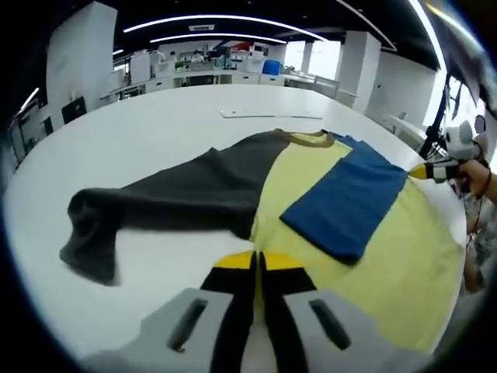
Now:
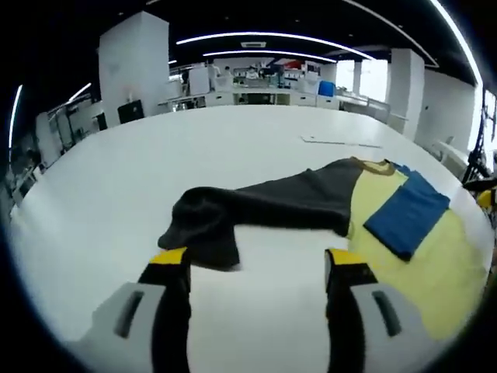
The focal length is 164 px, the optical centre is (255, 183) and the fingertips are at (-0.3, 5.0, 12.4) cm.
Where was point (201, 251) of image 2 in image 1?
[81, 265]
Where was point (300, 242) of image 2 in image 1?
[188, 247]
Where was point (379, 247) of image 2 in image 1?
[306, 248]
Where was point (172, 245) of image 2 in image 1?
[66, 257]
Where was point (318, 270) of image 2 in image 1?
[195, 282]
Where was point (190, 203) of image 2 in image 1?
[75, 209]
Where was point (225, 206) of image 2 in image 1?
[103, 210]
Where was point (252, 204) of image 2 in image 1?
[133, 205]
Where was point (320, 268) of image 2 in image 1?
[197, 281]
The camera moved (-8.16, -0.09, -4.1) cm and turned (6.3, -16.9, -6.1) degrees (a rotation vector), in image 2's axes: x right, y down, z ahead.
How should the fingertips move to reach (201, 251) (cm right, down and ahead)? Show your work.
Same point in image 1: (81, 265)
Lens distortion: too large to triangulate
Depth ≈ 15.6 cm
Right of the camera ≈ -5.8 cm
Down from the camera ≈ 7.2 cm
Offset = (right, down, depth) - fingertips = (-5.8, 7.2, 15.6) - (-0.3, 5.0, 12.4) = (-5.5, 2.2, 3.2) cm
If I closed now, would that point be between the fingertips? no
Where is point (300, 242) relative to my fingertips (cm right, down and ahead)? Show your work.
Same point in image 1: (188, 247)
Lens distortion: too large to triangulate
Depth ≈ 17.0 cm
Right of the camera ≈ 5.0 cm
Down from the camera ≈ 6.5 cm
Offset = (right, down, depth) - fingertips = (5.0, 6.5, 17.0) - (-0.3, 5.0, 12.4) = (5.3, 1.5, 4.6) cm
If I closed now, would that point be between the fingertips? no
